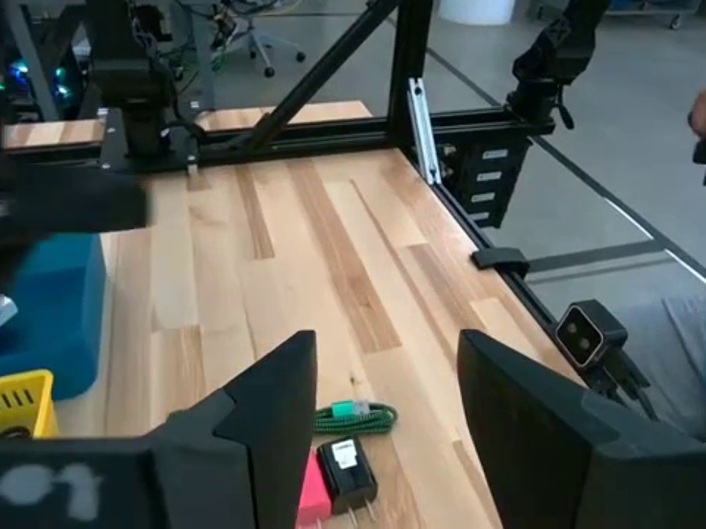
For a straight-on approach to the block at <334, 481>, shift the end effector 2 centimetres left and 18 centimetres down.
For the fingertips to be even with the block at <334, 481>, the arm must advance 15 centimetres.
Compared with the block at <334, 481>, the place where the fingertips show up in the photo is higher.
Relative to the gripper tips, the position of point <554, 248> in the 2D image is higher.
